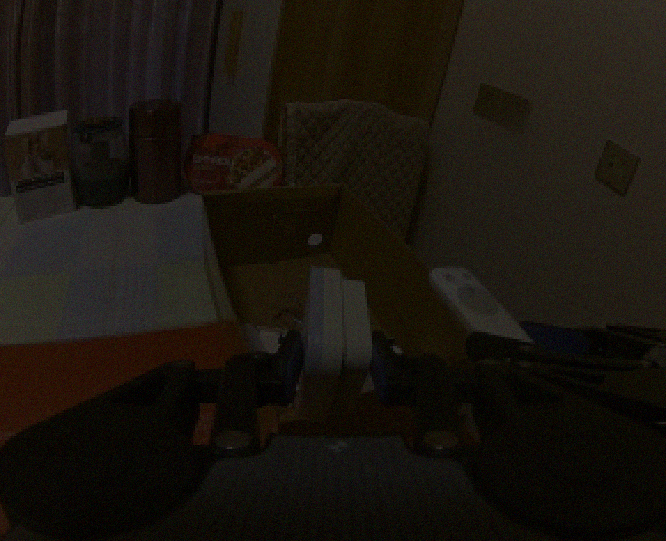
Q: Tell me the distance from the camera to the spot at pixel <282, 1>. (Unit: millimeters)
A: 597 mm
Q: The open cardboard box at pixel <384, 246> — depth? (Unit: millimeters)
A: 453 mm
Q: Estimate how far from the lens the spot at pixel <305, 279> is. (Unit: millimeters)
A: 541 mm
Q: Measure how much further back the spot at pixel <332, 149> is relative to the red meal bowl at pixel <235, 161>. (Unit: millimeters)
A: 142 mm
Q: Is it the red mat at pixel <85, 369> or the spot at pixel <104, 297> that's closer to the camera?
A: the red mat at pixel <85, 369>
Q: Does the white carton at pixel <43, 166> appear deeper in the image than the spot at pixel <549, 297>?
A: no
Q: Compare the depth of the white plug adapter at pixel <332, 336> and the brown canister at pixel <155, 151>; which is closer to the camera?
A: the white plug adapter
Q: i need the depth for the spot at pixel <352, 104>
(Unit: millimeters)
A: 778 mm
